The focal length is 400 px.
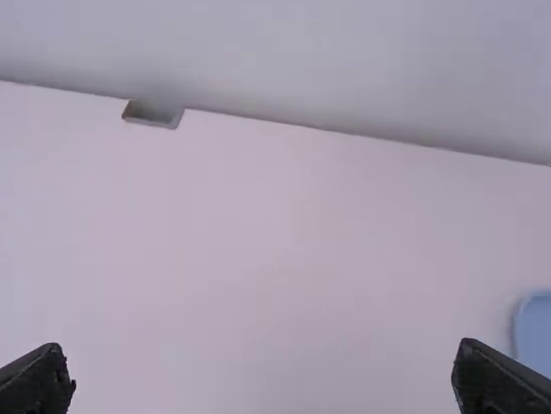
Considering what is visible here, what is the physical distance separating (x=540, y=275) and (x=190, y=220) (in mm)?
306

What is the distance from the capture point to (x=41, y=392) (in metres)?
0.081

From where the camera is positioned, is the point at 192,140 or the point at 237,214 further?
the point at 192,140

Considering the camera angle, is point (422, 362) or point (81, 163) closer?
point (422, 362)

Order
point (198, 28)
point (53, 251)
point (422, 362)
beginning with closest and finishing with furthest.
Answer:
point (422, 362), point (53, 251), point (198, 28)

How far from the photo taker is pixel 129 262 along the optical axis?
0.337 meters

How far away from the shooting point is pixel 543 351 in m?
0.304

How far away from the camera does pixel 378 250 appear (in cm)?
34.9

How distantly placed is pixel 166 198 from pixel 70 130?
5.66 inches

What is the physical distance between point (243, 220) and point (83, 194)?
0.157 metres

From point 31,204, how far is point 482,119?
0.443 m

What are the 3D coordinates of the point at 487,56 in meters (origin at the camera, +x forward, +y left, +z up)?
(0.342, -0.178, 0.127)

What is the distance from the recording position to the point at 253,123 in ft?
1.391

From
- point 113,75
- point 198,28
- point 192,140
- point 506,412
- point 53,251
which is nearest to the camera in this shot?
point 506,412

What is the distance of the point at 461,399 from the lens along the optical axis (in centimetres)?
9.2

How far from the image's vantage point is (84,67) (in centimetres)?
44.4

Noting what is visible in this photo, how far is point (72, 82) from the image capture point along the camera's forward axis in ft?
1.530

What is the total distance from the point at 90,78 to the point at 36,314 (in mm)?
278

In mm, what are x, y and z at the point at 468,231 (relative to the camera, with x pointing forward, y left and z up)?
(361, -173, -22)

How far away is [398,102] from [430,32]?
77mm

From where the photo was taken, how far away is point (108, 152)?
1.310 ft

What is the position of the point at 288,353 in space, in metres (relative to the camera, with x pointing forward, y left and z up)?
(0.302, -0.010, -0.113)
